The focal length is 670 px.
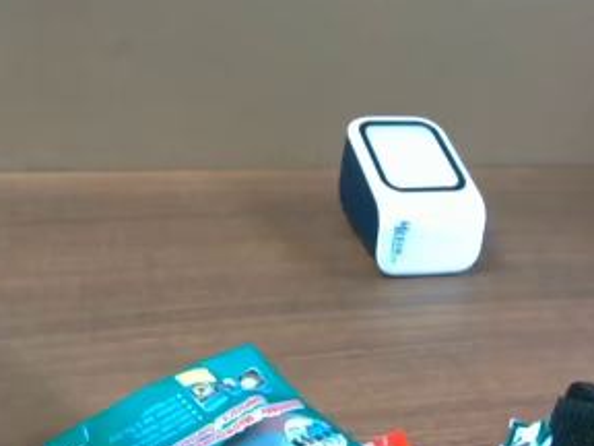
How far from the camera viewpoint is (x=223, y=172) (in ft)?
2.199

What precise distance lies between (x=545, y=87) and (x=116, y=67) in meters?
0.440

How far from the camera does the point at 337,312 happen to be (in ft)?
1.616

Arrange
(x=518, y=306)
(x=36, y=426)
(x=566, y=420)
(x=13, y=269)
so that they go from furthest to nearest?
(x=518, y=306) → (x=13, y=269) → (x=36, y=426) → (x=566, y=420)

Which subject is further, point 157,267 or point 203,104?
point 203,104

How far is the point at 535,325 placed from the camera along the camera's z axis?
1.669 ft

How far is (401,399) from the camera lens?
0.424 m

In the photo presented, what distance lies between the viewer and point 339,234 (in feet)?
1.937

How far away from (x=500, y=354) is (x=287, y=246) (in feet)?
0.597

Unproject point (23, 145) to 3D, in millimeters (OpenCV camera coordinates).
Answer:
(-262, -74, 611)

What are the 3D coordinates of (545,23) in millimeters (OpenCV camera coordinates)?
(242, -197, 683)

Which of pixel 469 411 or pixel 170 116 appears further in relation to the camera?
pixel 170 116

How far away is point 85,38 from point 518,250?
1.383 feet

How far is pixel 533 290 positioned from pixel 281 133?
27.3 cm

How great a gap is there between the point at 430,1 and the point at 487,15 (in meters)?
0.063

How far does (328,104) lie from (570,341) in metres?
0.308

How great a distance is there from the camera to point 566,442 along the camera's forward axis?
0.095 m

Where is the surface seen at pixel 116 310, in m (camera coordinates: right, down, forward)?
(-0.127, 0.061, 0.461)

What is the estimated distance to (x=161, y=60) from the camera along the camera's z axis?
603 millimetres

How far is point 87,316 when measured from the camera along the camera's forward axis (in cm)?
45.0

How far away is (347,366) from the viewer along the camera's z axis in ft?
1.454

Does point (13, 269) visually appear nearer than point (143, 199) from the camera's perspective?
Yes

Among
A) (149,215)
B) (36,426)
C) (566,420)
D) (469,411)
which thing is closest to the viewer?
(566,420)
